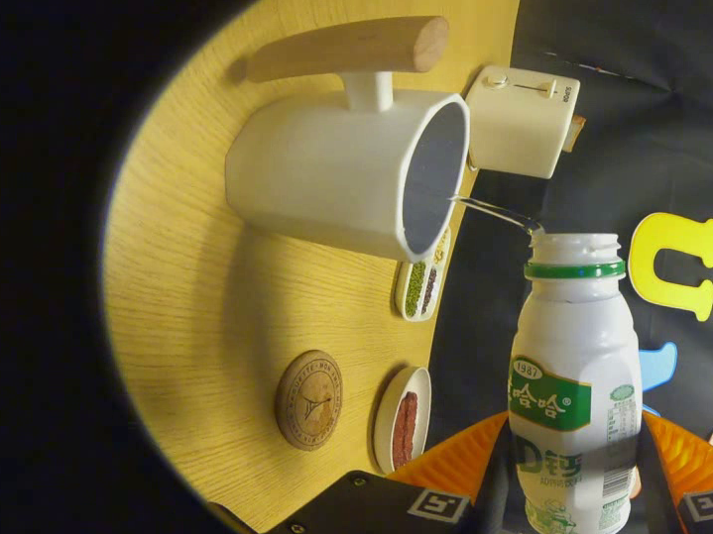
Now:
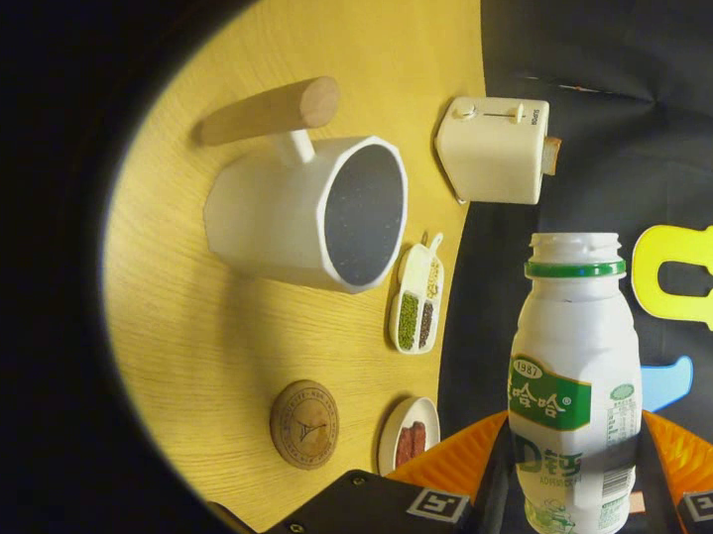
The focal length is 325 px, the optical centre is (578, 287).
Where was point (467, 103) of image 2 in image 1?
[498, 72]
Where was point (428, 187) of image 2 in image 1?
hidden
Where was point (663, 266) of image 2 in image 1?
[660, 252]
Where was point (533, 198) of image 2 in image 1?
[547, 173]
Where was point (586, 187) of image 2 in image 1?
[594, 167]
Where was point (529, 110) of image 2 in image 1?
[561, 87]
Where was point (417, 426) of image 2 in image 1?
[410, 396]
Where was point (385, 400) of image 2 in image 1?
[385, 369]
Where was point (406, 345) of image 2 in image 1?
[410, 311]
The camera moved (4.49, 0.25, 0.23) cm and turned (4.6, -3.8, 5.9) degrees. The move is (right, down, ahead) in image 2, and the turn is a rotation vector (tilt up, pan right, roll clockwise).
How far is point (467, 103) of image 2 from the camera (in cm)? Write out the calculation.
Match in image 1: (498, 72)
Lens distortion: too large to triangulate
Depth ≈ 42.2 cm
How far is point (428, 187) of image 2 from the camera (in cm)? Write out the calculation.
Match in image 1: hidden, so can't triangulate
Depth ≈ 46.4 cm
